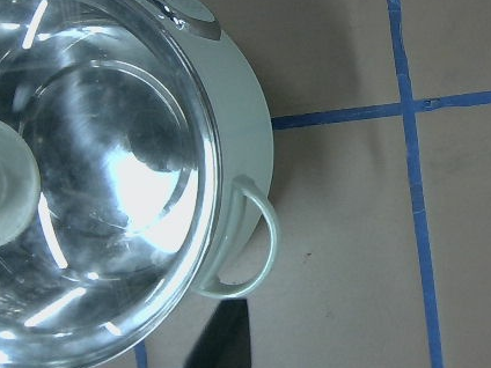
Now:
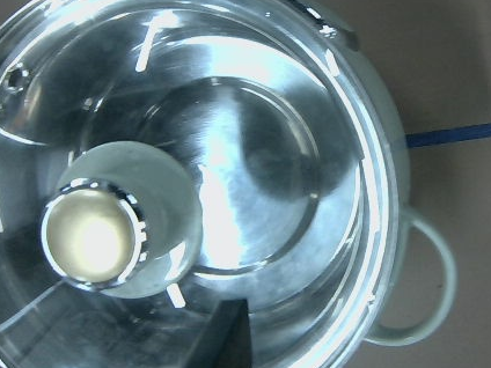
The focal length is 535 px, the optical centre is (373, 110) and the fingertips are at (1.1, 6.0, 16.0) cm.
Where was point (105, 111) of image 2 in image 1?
out of view
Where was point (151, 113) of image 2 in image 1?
[41, 89]
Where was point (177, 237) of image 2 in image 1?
[17, 198]
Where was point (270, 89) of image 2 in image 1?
[147, 72]
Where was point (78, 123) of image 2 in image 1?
out of view
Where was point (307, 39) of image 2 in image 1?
[152, 29]
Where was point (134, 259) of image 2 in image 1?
out of view
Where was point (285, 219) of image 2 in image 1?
[161, 188]
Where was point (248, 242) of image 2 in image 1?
[128, 208]
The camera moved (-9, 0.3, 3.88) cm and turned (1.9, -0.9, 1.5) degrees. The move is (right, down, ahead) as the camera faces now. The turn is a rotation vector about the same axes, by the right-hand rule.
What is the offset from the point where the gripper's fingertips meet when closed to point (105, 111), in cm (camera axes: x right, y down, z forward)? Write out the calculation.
In image 1: out of view, so can't triangulate
Estimated depth ~ 33.6 cm
Right of the camera = (x - centre x) * depth / focal length = (105 - 373) * 33.6 / 535 = -16.8 cm
Down from the camera = (y - centre y) * depth / focal length = (111 - 110) * 33.6 / 535 = 0.1 cm
Offset = (right, down, depth) - fingertips = (-16.8, 0.1, 33.6) - (1.1, 6.0, 16.0) = (-17.9, -5.9, 17.6) cm
Would the fingertips close on that exact spot? no
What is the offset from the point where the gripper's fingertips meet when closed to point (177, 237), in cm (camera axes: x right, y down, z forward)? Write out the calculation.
In image 1: (17, 198)
Lens distortion: small
Corrected for the turn = (17, 198) rotated by (-1.9, 0.9, -1.5) degrees = (29, 224)
Parallax in x = 29 - 177 = -148 px
Pixels from centre = 29 - 373 = -344 px
Depth = (focal length * move right - pixels from centre * move ahead) / parallax = (535 * (-9) - (-344) * 3.88) / (-148) = (-4815 - (-1334.72)) / (-148) = -3480.28 / (-148) = 23.5 cm
Right of the camera = (x - centre x) * depth / focal length = (177 - 373) * 23.5 / 535 = -8.6 cm
Down from the camera = (y - centre y) * depth / focal length = (237 - 110) * 23.5 / 535 = 5.6 cm
Offset = (right, down, depth) - fingertips = (-8.6, 5.6, 23.5) - (1.1, 6.0, 16.0) = (-9.7, -0.4, 7.5) cm
Would the fingertips close on that exact spot? no
